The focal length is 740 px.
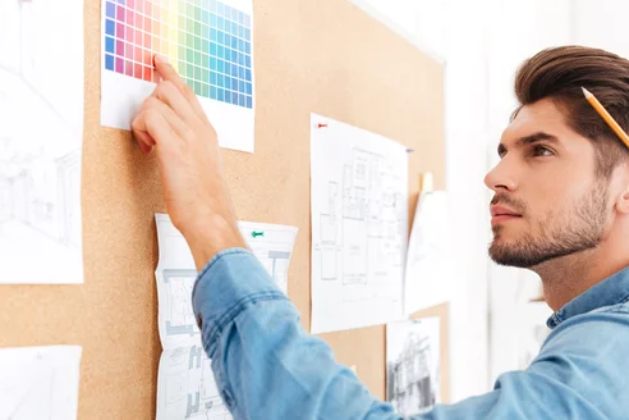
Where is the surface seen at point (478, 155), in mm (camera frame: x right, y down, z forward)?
(419, -139, 1877)

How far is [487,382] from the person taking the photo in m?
1.96

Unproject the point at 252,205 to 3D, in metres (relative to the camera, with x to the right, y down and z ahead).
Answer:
(-0.08, -0.01, 0.94)

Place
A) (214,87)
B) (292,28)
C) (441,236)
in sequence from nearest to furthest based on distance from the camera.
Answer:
(214,87) < (292,28) < (441,236)

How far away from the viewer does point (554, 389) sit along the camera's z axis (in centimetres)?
70

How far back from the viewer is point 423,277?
57.5 inches

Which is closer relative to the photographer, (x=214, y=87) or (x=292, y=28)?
(x=214, y=87)

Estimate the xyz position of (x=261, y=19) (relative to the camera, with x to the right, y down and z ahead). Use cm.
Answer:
(-7, -25, 97)

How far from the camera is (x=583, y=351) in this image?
742mm

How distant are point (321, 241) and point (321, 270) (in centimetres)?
4

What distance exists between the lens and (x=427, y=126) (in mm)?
1534

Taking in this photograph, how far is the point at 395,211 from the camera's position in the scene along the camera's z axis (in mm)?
1366

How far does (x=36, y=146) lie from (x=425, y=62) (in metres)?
1.02

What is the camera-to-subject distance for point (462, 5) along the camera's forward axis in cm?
177

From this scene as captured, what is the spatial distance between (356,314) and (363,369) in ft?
0.34

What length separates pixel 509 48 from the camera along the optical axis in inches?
79.2

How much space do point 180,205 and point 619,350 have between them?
46 centimetres

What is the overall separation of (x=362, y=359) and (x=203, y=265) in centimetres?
58

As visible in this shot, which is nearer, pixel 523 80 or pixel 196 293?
pixel 196 293

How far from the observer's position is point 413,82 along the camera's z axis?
147 centimetres

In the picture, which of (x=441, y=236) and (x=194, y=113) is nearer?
(x=194, y=113)

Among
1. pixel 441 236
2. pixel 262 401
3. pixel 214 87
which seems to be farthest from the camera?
pixel 441 236

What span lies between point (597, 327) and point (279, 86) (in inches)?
20.0
